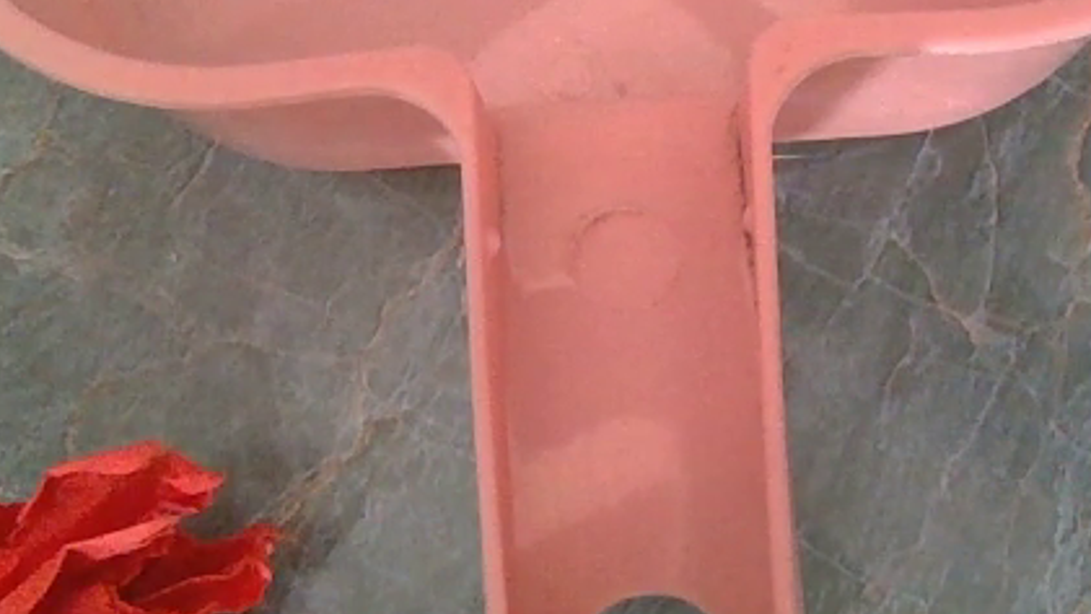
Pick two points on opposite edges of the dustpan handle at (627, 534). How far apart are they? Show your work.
Real size: about 2.4 cm
Opposite edges: (486, 543), (788, 524)
Size in the image = sqrt((788 - 486)^2 + (543 - 524)^2) = 303 px
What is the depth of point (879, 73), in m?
0.090
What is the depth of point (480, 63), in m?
0.122
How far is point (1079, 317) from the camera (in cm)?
11.9
